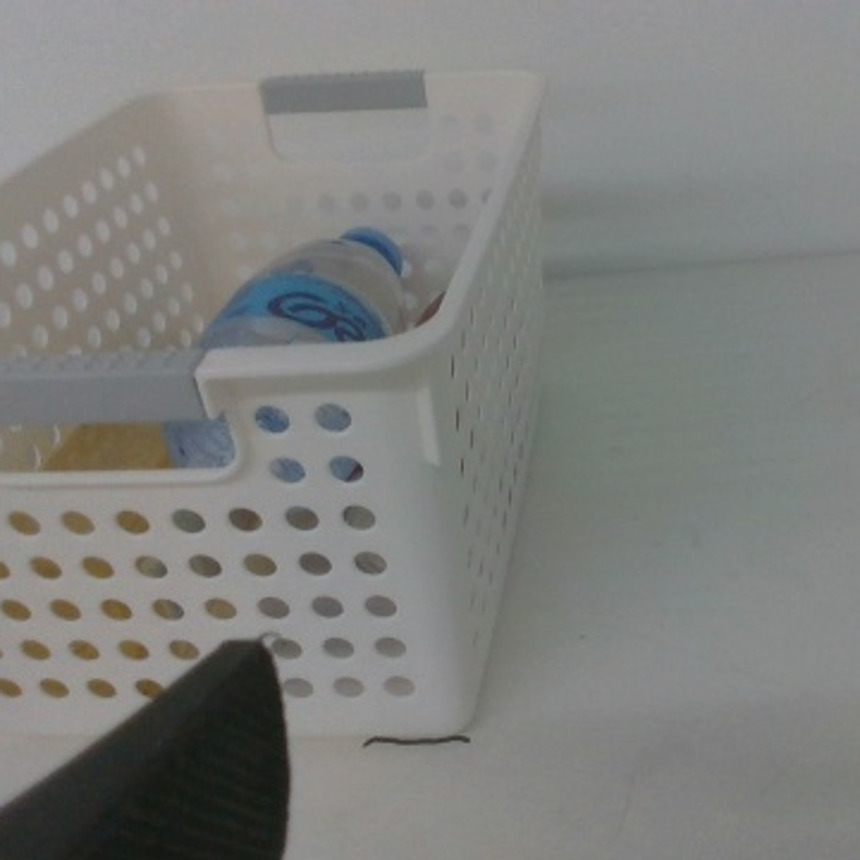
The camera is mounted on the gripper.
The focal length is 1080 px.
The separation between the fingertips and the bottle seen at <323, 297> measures 27.8 centimeters.
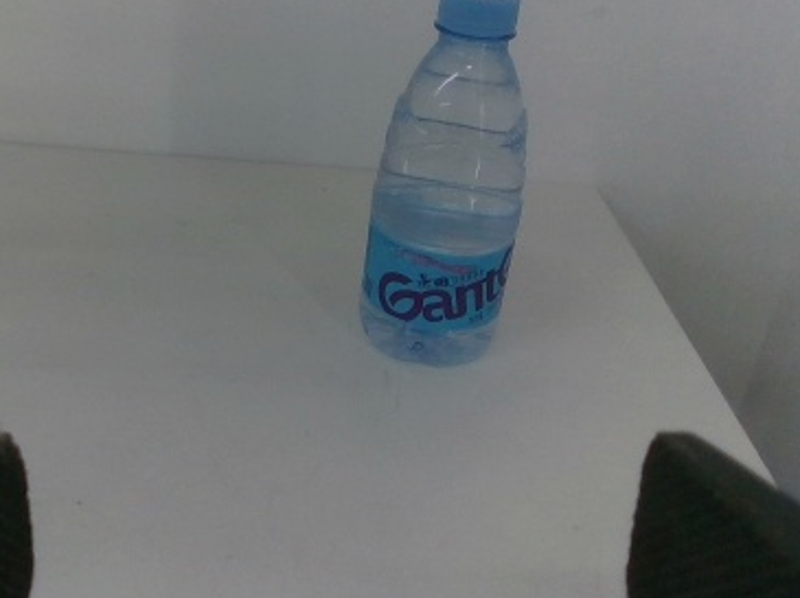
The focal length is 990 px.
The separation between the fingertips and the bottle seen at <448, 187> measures 30.0 centimeters.
